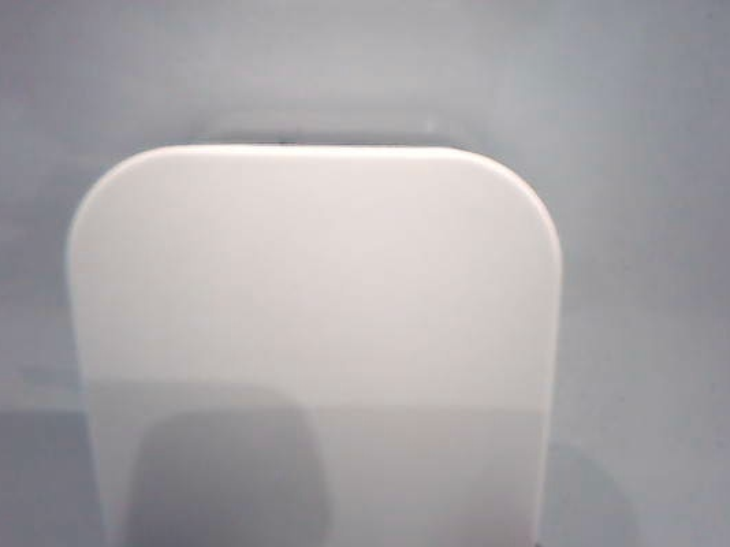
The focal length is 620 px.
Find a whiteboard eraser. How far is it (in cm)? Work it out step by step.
Position in the image: (317, 397)
Opposite edges: (86, 400), (550, 400)
Apparent size = 550 - 86 = 464 px
True size ≈ 6.1 cm
Depth = focal length · true size / apparent size = 620 · 6.1 / 464 = 8.2 cm
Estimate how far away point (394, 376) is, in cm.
8.3
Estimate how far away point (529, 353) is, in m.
0.084
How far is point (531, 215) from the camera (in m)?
0.079
